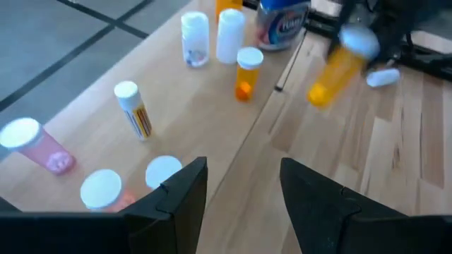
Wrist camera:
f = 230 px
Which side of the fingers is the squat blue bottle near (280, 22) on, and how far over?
5.7 cm right.

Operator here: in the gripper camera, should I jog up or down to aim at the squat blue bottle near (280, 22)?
Up.

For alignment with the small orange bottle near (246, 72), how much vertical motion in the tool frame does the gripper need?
2.9 cm up.

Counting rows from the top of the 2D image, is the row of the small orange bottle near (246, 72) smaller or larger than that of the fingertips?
Smaller.

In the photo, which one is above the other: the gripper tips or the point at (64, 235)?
The gripper tips.

